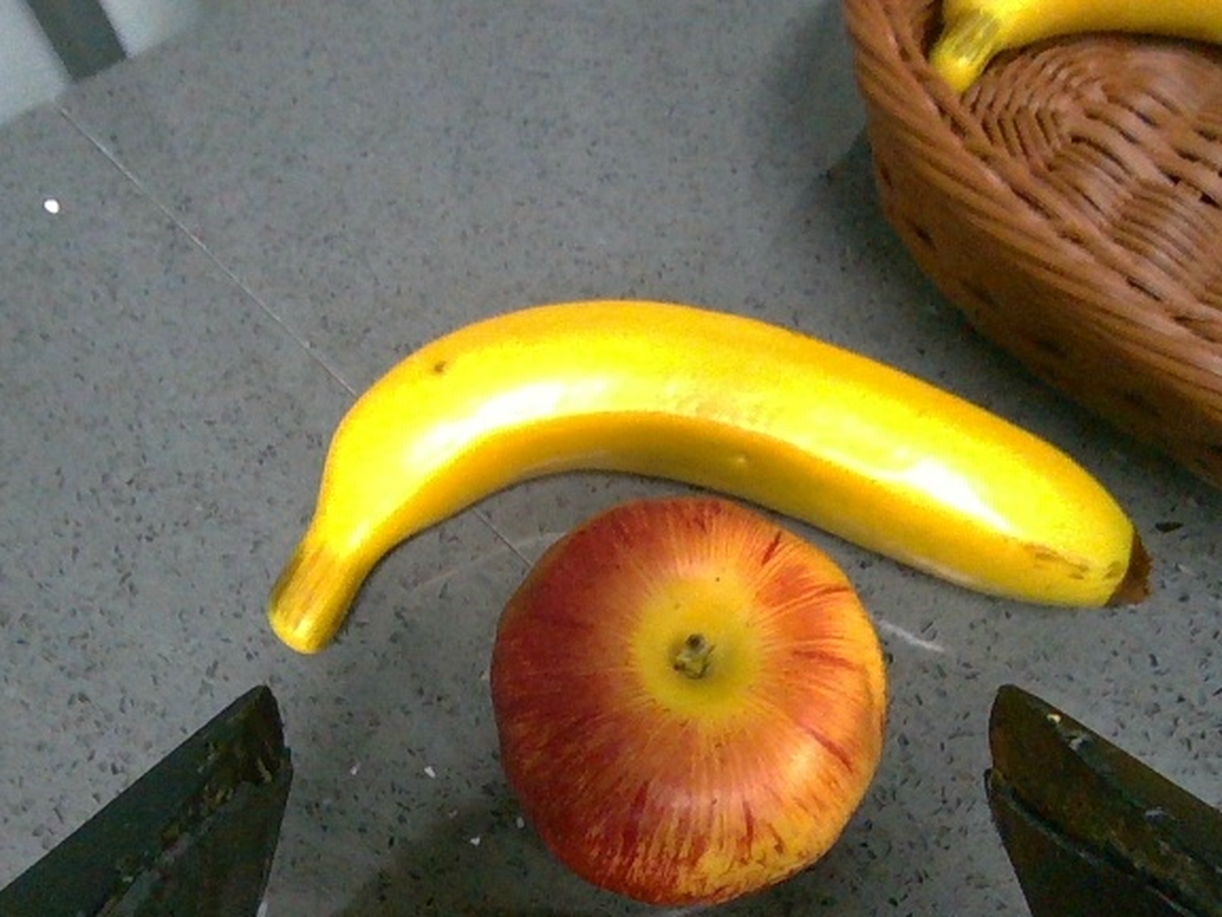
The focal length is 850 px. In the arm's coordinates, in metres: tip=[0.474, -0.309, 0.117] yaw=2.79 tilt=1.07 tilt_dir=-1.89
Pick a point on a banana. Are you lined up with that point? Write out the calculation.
Banana: pixel (735, 404)
Going straight down, the gripper lands at: (618, 740)
Gap right in the picture ~ 0.029 m
Gap up in the picture ~ 0.082 m
Picture right, in the arm's axes = (cos(yaw), sin(yaw)) = (cos(2.79), sin(2.79)) = (-0.939, 0.344)
Picture up, in the arm's axes = (-sin(yaw), cos(yaw)) = (-0.344, -0.939)
Move = gap right * picture right + gap up * picture up = 0.029 * (-0.939, 0.344) + 0.082 * (-0.344, -0.939) = (-0.055, -0.067) m
New position = tip + move = (0.474, -0.309) + (-0.055, -0.067) = (0.419, -0.376) m
Distance to move = sqrt((-0.055)**2 + (-0.067)**2) = 0.087 m
Lined up (within 0.02 m)? 0.087 >= 0.02, so no
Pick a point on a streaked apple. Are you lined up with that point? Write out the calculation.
Streaked apple: pixel (692, 680)
Going straight down, the gripper lands at: (618, 740)
Gap right in the picture ~ 0.013 m
Gap up in the picture ~ 0.012 m
Picture right, in the arm's axes = (cos(yaw), sin(yaw)) = (cos(2.79), sin(2.79)) = (-0.939, 0.344)
Picture up, in the arm's axes = (-sin(yaw), cos(yaw)) = (-0.344, -0.939)
Move = gap right * picture right + gap up * picture up = 0.013 * (-0.939, 0.344) + 0.012 * (-0.344, -0.939) = (-0.016, -0.007) m
New position = tip + move = (0.474, -0.309) + (-0.016, -0.007) = (0.458, -0.316) m
Distance to move = sqrt((-0.016)**2 + (-0.007)**2) = 0.017 m
Lined up (within 0.02 m)? 0.017 < 0.02, so yes
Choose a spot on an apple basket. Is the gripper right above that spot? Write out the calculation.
Apple basket: pixel (1110, 202)
Going straight down, the gripper lands at: (618, 740)
Gap right in the picture ~ 0.148 m
Gap up in the picture ~ 0.168 m
Picture right, in the arm's axes = (cos(yaw), sin(yaw)) = (cos(2.79), sin(2.79)) = (-0.939, 0.344)
Picture up, in the arm's axes = (-sin(yaw), cos(yaw)) = (-0.344, -0.939)
Move = gap right * picture right + gap up * picture up = 0.148 * (-0.939, 0.344) + 0.168 * (-0.344, -0.939) = (-0.197, -0.107) m
New position = tip + move = (0.474, -0.309) + (-0.197, -0.107) = (0.277, -0.416) m
Distance to move = sqrt((-0.197)**2 + (-0.107)**2) = 0.224 m
Lined up (within 0.02 m)? 0.224 >= 0.02, so no
